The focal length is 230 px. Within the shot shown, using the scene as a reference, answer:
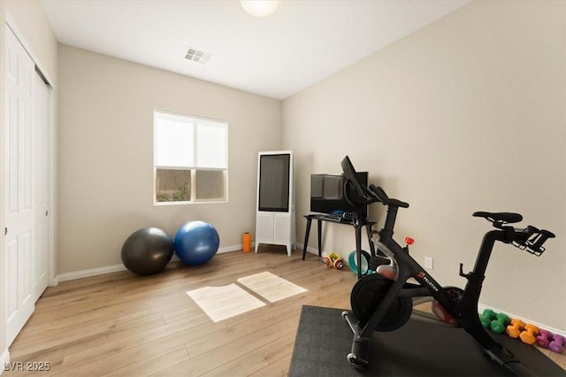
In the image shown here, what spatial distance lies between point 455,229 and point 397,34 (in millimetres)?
2315

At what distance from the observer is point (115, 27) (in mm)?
2688

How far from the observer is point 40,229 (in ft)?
8.17

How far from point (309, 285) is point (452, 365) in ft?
4.99

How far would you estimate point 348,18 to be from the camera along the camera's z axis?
250cm

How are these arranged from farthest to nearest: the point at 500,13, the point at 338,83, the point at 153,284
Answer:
1. the point at 338,83
2. the point at 153,284
3. the point at 500,13

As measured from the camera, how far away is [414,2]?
7.50 ft

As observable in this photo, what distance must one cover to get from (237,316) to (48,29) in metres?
3.66

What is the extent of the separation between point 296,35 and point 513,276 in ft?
10.7

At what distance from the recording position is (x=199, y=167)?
4.08 metres

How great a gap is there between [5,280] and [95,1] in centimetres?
258

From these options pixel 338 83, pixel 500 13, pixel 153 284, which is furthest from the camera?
pixel 338 83

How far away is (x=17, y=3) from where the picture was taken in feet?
5.90

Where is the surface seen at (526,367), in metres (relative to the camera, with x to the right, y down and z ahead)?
(1.61, 1.18, 1.54)

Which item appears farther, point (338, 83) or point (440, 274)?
point (338, 83)

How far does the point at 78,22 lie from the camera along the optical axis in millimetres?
2592

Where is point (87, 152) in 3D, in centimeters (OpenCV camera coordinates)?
(-260, -48, 310)

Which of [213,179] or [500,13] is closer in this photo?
[500,13]

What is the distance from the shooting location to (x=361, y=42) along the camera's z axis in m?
2.94

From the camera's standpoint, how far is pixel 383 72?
304 cm

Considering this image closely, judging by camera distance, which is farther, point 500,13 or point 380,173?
point 380,173

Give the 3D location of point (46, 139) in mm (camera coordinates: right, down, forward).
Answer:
(-2692, -559, 2656)

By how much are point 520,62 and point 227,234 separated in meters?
4.22
